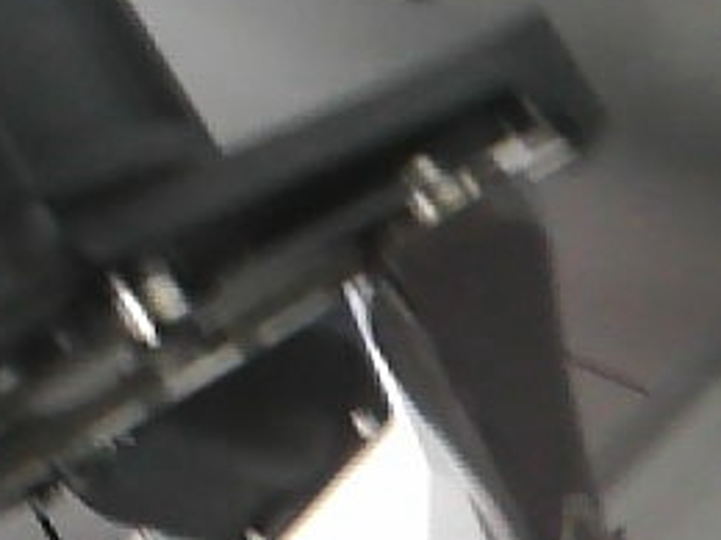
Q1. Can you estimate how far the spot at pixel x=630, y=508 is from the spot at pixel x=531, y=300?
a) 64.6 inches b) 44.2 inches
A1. b)

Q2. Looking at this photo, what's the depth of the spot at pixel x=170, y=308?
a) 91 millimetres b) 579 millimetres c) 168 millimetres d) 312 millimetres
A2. c)

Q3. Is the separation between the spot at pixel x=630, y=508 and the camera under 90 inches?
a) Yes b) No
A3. a)

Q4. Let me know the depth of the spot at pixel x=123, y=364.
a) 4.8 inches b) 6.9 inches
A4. b)

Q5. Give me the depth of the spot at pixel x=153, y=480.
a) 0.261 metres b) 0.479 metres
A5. b)

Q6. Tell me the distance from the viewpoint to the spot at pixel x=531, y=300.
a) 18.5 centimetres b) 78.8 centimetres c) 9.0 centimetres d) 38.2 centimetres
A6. a)

